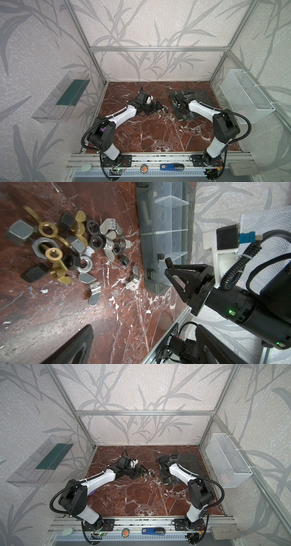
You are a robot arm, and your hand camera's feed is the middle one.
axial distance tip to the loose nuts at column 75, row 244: 2.9 inches
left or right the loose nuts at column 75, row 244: Left
